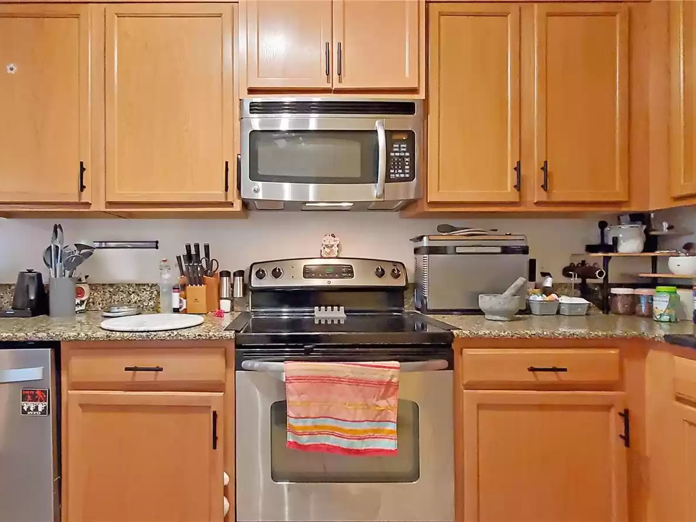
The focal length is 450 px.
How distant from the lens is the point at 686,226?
80.2 inches

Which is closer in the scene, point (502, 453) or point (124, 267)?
point (502, 453)

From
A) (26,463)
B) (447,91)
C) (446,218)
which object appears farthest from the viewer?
(446,218)

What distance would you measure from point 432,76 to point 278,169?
724 millimetres

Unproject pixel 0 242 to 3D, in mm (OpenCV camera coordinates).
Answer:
(-1649, -88, 2035)

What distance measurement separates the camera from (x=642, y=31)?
74.2 inches

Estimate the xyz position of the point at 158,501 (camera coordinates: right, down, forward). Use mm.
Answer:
(-643, 814, 1488)

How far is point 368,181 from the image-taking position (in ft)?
5.95

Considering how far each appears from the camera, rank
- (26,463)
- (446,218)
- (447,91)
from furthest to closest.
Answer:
(446,218)
(447,91)
(26,463)

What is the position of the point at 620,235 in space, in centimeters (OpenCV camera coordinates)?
(118, -11, 206)

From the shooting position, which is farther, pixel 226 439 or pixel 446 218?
pixel 446 218

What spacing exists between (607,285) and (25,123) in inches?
102

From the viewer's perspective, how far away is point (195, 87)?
5.76 ft

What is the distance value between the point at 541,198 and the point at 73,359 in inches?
72.8

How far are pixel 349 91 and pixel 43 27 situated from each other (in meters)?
1.24

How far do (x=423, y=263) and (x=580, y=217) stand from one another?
0.81 metres

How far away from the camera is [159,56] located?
174cm

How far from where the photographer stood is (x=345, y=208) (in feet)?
6.89

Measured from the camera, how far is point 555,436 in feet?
5.21

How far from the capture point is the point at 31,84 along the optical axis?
171 centimetres

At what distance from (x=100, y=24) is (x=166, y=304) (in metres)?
1.18

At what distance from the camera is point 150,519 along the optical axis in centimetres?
149

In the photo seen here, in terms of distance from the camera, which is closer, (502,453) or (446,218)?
(502,453)
